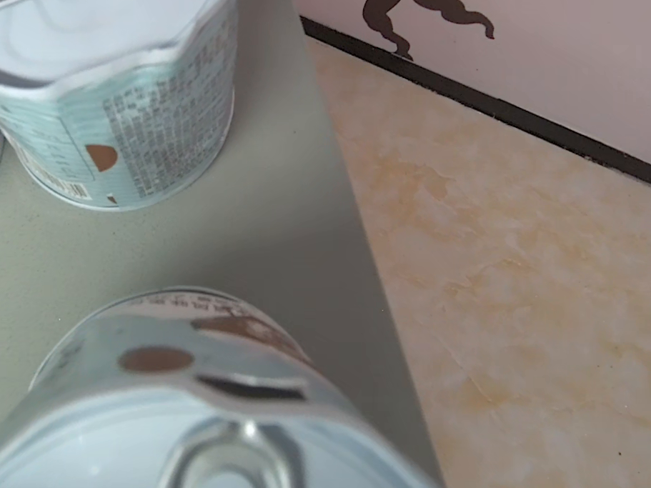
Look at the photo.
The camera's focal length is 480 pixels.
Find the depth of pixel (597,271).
Roughly 57.9 centimeters.

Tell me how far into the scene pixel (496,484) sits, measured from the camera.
Roughly 49.9 centimeters.

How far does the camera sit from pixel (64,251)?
Roughly 12.8 centimeters.

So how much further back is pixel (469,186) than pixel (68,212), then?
Roughly 44.5 centimeters.

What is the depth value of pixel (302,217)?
Roughly 14.8 centimeters.

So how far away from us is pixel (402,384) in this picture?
Roughly 14.2 centimeters.

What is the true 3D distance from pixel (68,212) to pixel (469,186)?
Roughly 49.9 centimeters.

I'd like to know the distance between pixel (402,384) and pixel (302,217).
Roughly 4.9 centimeters.

